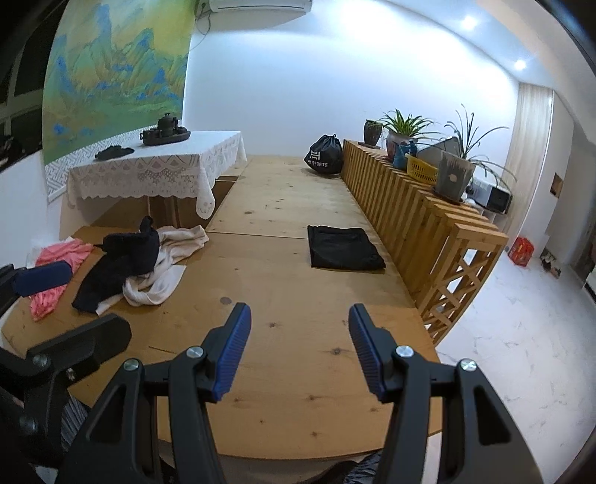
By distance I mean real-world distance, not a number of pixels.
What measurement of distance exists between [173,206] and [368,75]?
73.72 inches

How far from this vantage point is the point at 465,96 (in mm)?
1498

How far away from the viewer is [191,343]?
1.390ft

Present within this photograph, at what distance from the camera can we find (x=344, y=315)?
0.548 m

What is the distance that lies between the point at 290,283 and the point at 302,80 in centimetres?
177.5

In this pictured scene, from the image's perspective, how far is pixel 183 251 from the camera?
2.127 feet

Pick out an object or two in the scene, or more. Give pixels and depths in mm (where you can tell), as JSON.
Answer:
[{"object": "red box", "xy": [521, 251]}, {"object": "yellow basket", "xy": [420, 169], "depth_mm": 714}]

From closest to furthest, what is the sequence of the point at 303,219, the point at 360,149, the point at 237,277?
the point at 237,277
the point at 303,219
the point at 360,149

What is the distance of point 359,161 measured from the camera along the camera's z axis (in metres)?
1.227

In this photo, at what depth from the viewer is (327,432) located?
0.302 metres

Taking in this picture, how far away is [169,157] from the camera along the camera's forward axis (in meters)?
0.619

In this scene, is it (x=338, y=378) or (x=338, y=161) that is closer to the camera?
(x=338, y=378)

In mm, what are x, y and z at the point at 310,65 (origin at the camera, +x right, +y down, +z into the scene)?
(94, -1528, 1476)

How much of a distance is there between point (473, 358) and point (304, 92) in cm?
226.8

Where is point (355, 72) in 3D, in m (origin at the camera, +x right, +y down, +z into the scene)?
(0.491, -1.511, 1.506)

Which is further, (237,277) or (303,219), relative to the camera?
(303,219)

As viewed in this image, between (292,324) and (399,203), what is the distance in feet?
1.844

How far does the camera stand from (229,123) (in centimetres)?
174.5
